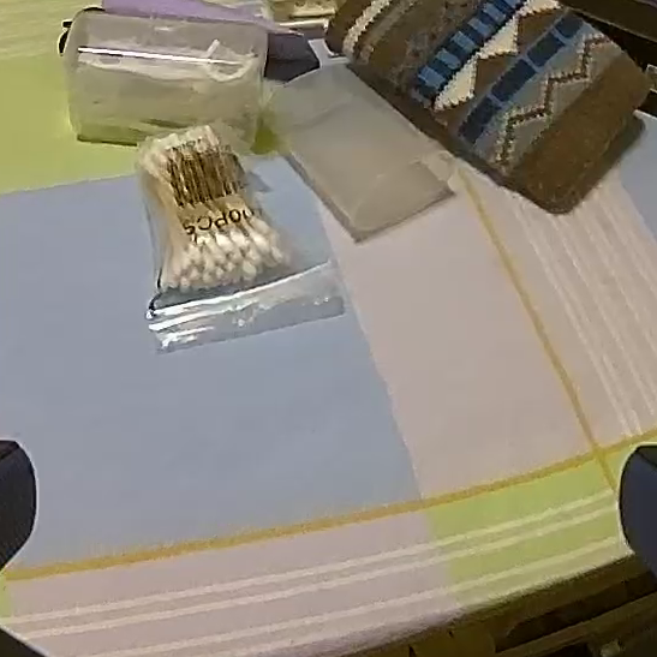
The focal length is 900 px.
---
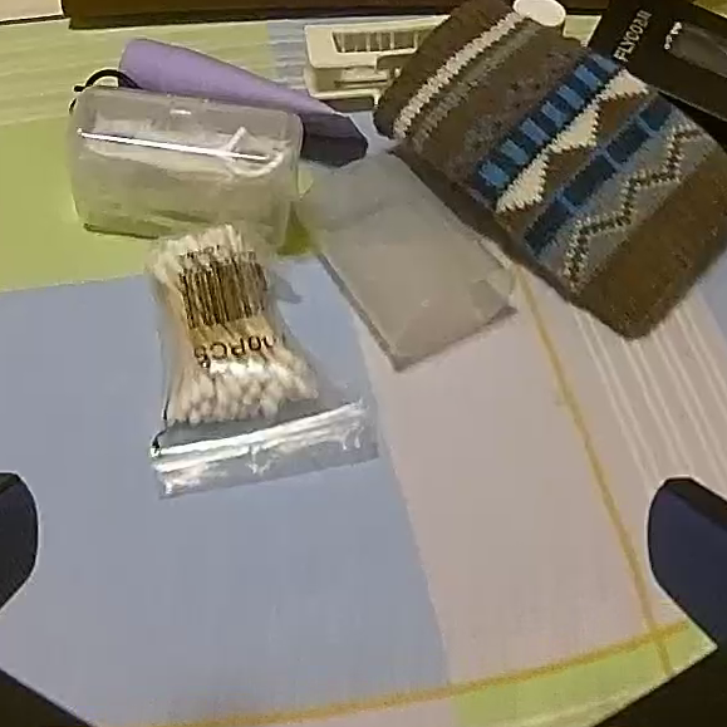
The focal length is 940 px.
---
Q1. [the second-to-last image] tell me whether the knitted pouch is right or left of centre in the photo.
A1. right

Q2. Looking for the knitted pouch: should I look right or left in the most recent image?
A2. right

